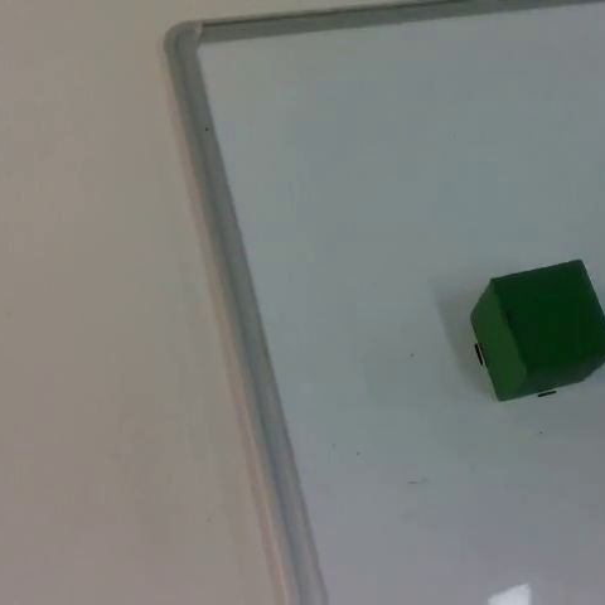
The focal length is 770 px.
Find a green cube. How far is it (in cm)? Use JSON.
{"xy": [546, 329], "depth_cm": 36.3}
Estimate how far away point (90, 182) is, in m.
0.42
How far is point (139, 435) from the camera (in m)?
0.37
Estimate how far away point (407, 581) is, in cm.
36.0
